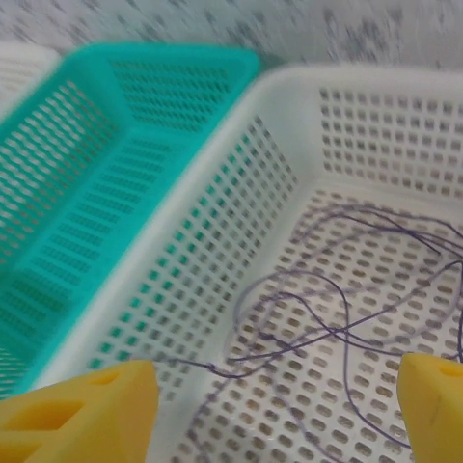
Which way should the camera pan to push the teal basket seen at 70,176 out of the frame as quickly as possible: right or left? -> Right
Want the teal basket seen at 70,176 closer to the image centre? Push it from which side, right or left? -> Left
